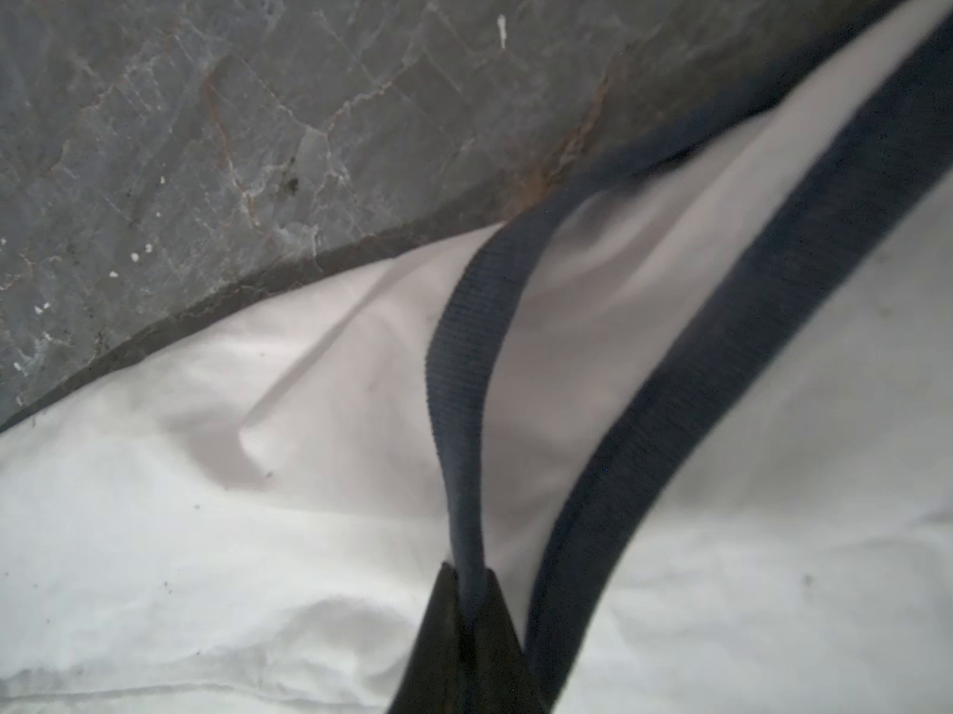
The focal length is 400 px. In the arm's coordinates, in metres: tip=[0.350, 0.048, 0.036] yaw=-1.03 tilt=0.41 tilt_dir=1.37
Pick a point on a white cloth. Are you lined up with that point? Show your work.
White cloth: pixel (186, 548)
Spot straight below the gripper: (483, 545)
Error right in the picture ≈ -0.108 m
Error up in the picture ≈ -0.020 m
Picture right, in the arm's axes = (cos(yaw), sin(yaw)) = (cos(-1.03), sin(-1.03)) = (0.515, -0.857)
Picture up, in the arm's axes = (-sin(yaw), cos(yaw)) = (0.857, 0.515)
Move = error right × picture right + error up × picture up = -0.108 × (0.515, -0.857) + (-0.020) × (0.857, 0.515) = (-0.073, 0.082) m
Goal = tip + move = (0.350, 0.048) + (-0.073, 0.082) = (0.277, 0.130) m
Length of the move = √((-0.073)² + 0.082²) = 0.110 m
Lined up (within 0.02 m)? 0.110 ≥ 0.02, so no
